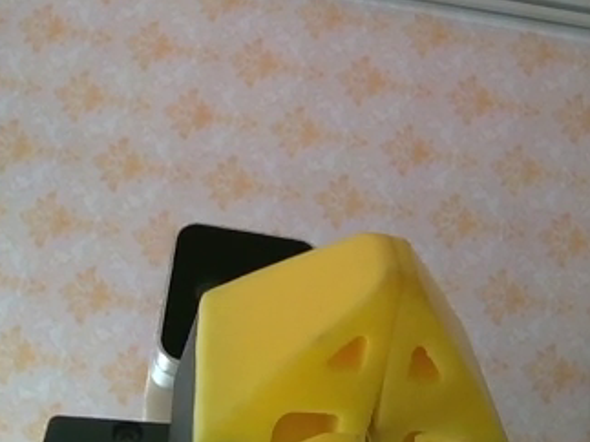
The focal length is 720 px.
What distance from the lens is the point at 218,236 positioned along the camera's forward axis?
0.203 metres

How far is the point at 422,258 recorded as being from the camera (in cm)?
75.4

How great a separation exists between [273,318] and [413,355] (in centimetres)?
2.2

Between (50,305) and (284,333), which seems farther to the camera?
(50,305)

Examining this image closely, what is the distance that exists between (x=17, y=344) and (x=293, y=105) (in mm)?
378

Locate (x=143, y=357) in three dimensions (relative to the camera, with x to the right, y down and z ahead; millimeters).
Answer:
(-152, 138, 760)

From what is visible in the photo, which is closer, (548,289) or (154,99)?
(548,289)

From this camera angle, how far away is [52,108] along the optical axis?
32.22 inches

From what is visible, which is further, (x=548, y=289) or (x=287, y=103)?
(x=287, y=103)

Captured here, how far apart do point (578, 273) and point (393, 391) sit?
693 mm

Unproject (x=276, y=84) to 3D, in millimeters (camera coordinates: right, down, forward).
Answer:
(-19, -152, 803)

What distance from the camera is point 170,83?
813 mm

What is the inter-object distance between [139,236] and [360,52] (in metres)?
0.315

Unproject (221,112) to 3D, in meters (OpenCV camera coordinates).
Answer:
(-0.079, -0.120, 0.802)

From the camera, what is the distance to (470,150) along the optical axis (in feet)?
2.528

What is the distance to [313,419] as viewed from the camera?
0.344 ft

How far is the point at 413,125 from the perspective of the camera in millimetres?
782

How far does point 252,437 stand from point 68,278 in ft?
2.351

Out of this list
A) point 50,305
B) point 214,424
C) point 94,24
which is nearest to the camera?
point 214,424

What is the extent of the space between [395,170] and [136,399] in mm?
356

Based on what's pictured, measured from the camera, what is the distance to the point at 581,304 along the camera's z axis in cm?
72.7

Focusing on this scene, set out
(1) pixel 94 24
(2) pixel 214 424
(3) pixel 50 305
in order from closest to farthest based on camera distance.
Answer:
1. (2) pixel 214 424
2. (3) pixel 50 305
3. (1) pixel 94 24

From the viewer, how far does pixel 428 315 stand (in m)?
0.102
